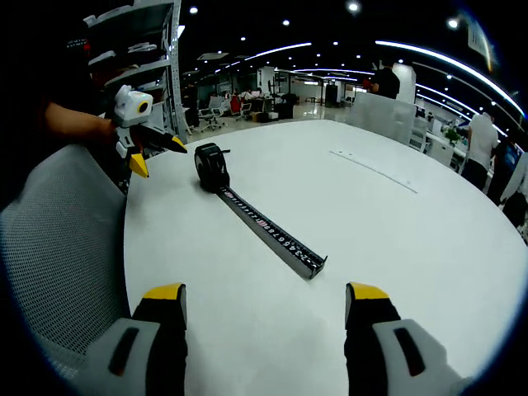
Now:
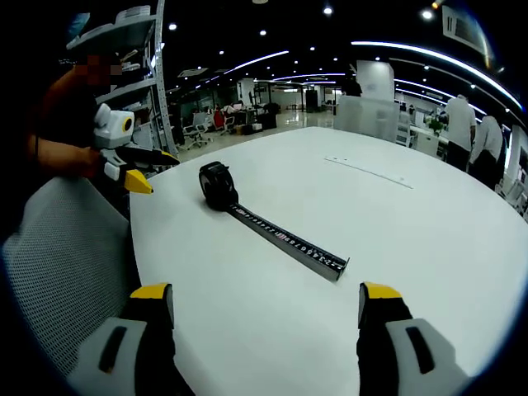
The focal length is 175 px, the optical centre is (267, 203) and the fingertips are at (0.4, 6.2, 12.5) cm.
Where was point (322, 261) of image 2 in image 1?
[297, 256]
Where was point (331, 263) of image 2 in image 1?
[306, 259]
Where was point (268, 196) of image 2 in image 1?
[261, 183]
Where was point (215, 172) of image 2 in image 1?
[208, 154]
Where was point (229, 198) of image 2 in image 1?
[221, 180]
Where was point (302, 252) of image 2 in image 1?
[279, 243]
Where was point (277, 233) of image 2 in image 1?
[259, 219]
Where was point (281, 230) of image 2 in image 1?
[263, 217]
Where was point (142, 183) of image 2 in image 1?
[140, 168]
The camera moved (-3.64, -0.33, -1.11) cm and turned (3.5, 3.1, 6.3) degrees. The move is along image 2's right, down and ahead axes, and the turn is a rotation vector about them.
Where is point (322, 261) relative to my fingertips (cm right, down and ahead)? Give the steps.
In image 1: (297, 256)
Lens distortion: too large to triangulate
Depth ~ 19.8 cm
Right of the camera ~ 6.7 cm
Down from the camera ~ 7.1 cm
From the fingertips = (right, down, depth) - fingertips = (6.7, 7.1, 19.8) - (0.4, 6.2, 12.5) = (6.3, 0.9, 7.3) cm
If I closed now, would that point be between the fingertips? no
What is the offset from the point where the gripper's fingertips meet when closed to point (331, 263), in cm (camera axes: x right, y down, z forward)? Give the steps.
In image 1: (306, 259)
Lens distortion: too large to triangulate
Depth ~ 19.3 cm
Right of the camera ~ 7.7 cm
Down from the camera ~ 7.3 cm
From the fingertips = (right, down, depth) - fingertips = (7.7, 7.3, 19.3) - (0.4, 6.2, 12.5) = (7.3, 1.1, 6.8) cm
If I closed now, would that point be between the fingertips? no
